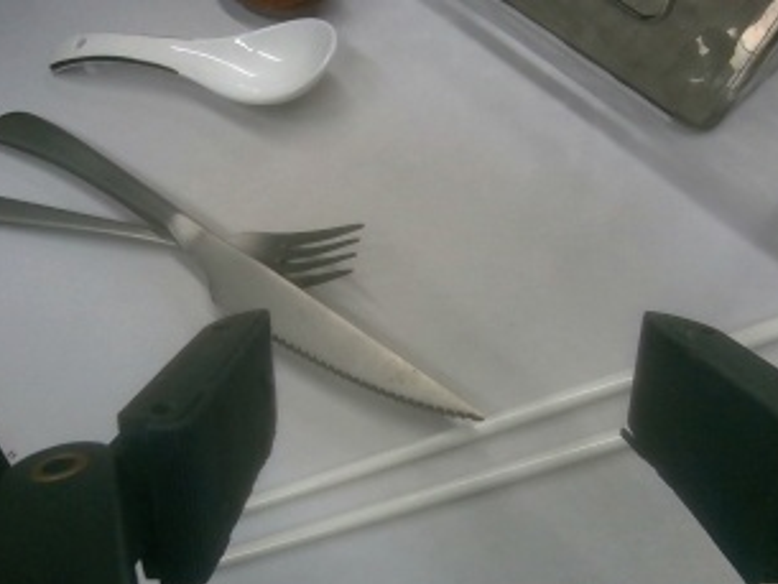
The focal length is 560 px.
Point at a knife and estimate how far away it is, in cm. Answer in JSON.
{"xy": [315, 332], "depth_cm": 18.2}
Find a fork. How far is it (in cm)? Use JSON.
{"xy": [299, 253], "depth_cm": 20.2}
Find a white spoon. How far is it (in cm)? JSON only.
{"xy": [258, 67], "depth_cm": 22.3}
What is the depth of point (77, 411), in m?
0.19
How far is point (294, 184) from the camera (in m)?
0.21
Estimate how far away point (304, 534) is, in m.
0.17
